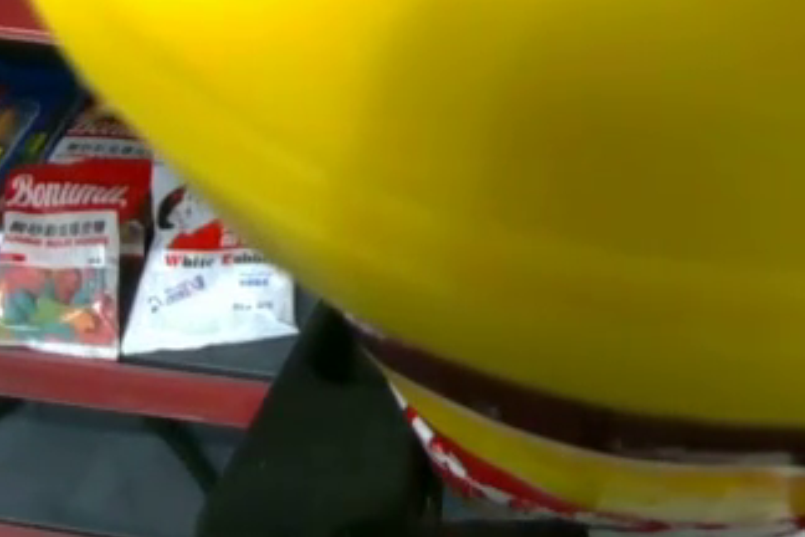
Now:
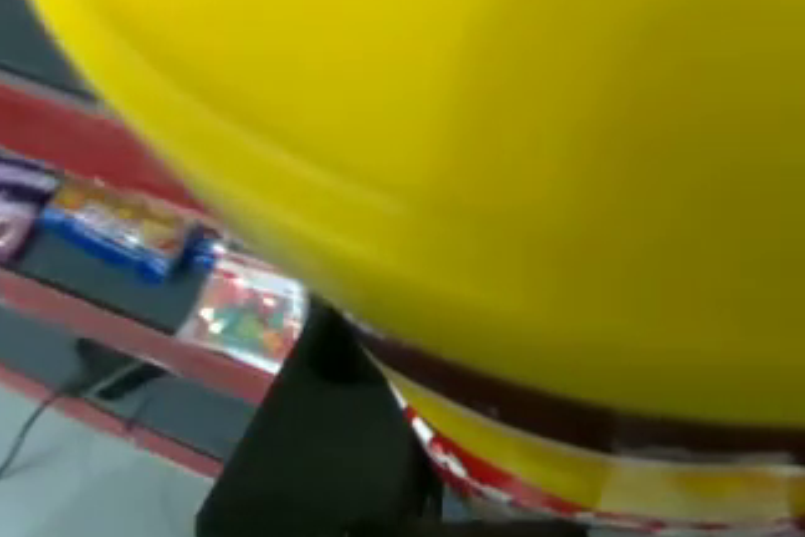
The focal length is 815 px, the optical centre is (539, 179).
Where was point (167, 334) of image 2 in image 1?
out of view
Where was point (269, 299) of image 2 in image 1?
[70, 275]
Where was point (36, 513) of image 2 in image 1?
out of view
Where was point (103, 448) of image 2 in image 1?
out of view
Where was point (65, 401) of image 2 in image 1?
out of view
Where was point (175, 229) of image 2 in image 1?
out of view
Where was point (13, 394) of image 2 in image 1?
out of view
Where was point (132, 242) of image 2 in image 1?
out of view
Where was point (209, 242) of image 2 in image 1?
out of view
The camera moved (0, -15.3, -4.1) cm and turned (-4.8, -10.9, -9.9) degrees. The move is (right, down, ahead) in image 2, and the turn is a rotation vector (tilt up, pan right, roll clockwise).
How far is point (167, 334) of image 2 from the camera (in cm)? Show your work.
In image 1: out of view, so can't triangulate
Depth ≈ 78.5 cm
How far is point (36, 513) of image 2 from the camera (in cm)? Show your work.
In image 1: out of view, so can't triangulate
Depth ≈ 118.6 cm
